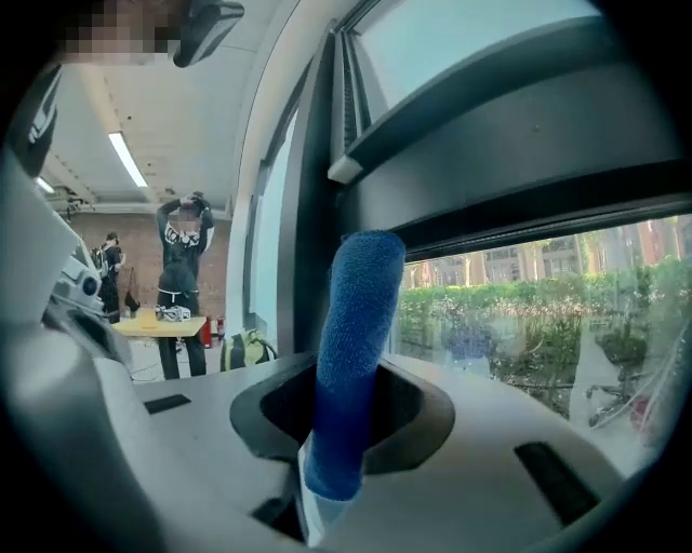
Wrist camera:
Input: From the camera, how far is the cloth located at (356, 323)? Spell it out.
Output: three inches
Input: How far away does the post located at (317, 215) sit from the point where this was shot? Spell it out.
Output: six inches
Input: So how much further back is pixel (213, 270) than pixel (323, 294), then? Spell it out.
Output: one hundred nine inches
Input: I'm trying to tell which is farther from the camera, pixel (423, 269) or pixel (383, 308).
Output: pixel (423, 269)
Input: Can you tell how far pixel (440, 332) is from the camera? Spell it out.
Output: seven inches
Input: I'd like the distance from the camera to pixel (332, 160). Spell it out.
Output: six inches
